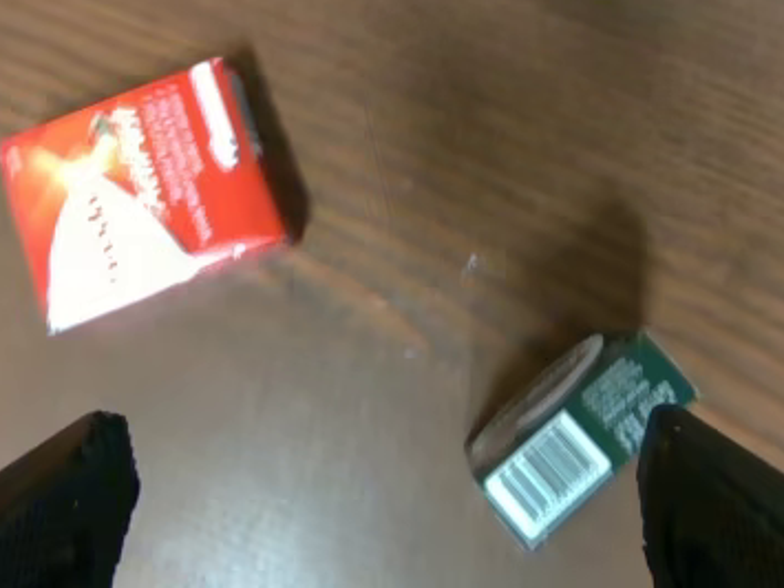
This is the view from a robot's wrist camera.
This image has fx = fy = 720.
Is the red caplet box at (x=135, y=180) at a distance of less than 5in from the tips of the gripper fingers? No
